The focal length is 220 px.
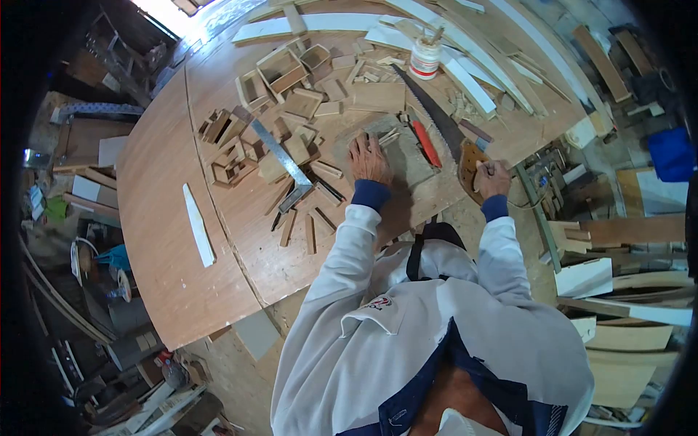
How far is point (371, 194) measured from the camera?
1.533 feet

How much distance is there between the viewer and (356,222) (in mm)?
424

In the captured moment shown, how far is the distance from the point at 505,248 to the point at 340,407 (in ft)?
1.275

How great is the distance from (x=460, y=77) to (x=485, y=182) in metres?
0.326

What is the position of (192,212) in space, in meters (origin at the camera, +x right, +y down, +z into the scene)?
(-0.577, -0.046, 0.604)

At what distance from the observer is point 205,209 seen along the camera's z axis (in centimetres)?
60.1

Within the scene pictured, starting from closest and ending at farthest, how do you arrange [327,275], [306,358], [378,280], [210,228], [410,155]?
[306,358] < [327,275] < [378,280] < [410,155] < [210,228]

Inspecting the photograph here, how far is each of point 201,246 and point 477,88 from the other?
96.8cm

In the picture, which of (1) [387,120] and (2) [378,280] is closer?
(2) [378,280]

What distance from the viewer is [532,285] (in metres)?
1.254

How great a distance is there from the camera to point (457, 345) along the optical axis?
0.622 ft

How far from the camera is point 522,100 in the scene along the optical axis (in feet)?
1.472

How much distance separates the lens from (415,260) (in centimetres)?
42.7

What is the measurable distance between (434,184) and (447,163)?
2.67 inches

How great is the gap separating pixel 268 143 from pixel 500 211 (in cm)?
58.9

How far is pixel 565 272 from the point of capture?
44.09 inches

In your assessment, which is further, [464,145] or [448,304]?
[464,145]

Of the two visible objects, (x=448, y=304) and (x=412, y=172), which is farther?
(x=412, y=172)

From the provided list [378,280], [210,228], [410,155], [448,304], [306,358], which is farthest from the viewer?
[210,228]

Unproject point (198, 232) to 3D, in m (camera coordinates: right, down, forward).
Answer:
(-0.538, 0.021, 0.598)

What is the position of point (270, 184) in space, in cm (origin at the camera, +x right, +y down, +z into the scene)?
(-24.8, -11.2, 57.1)

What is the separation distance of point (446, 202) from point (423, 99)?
287 millimetres

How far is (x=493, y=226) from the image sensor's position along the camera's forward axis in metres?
0.397
